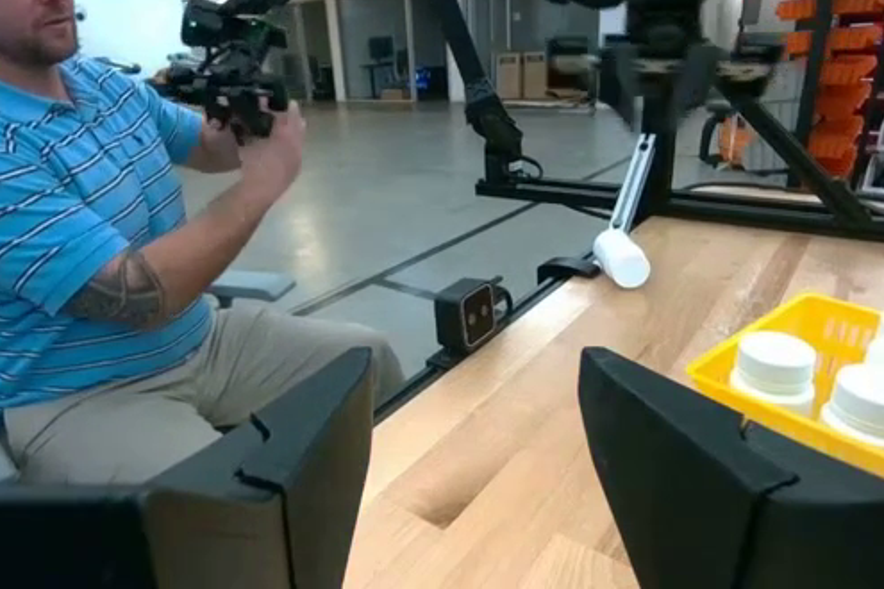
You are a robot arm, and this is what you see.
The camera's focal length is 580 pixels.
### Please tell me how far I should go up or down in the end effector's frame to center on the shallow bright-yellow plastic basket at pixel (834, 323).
down: 4.4 in

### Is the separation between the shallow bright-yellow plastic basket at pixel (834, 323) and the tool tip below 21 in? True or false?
true

